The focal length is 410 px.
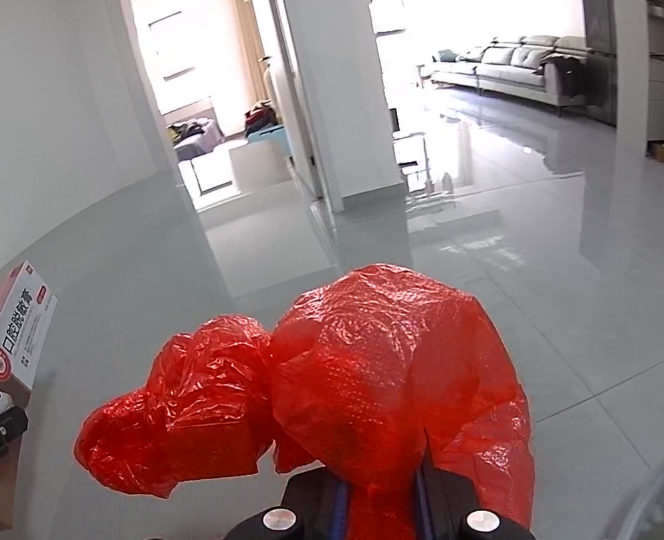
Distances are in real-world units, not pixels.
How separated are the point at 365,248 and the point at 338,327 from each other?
1.860 metres

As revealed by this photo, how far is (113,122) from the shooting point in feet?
5.999

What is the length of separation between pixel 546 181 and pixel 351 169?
119.6cm

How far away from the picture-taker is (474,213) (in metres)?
2.044

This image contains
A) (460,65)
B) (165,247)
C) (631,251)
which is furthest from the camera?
(460,65)

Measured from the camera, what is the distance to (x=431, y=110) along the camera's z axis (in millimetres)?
4388

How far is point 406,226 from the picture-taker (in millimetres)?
2058

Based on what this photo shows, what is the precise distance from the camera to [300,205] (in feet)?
1.659

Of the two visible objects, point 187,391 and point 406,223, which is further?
point 406,223

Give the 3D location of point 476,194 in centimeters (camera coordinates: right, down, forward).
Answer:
(82.2, -46.1, 225.0)

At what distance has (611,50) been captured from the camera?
2776 mm

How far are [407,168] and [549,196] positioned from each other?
1055 millimetres

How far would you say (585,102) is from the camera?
3.434 metres

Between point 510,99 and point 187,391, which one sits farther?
point 510,99

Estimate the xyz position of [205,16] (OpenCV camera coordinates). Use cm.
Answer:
(-186.0, -366.5, 480.9)

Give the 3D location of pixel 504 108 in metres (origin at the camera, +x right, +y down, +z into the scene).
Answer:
(1.850, -1.899, 4.071)

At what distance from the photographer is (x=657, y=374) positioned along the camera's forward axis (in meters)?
0.934

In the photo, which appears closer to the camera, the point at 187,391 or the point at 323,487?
the point at 323,487

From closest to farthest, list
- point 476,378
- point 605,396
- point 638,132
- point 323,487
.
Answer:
point 323,487
point 476,378
point 605,396
point 638,132

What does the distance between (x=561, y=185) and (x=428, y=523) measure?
8.473ft

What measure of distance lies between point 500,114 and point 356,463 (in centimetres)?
452.6

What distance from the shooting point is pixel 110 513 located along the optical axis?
0.188m

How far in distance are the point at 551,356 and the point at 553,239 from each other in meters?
0.772
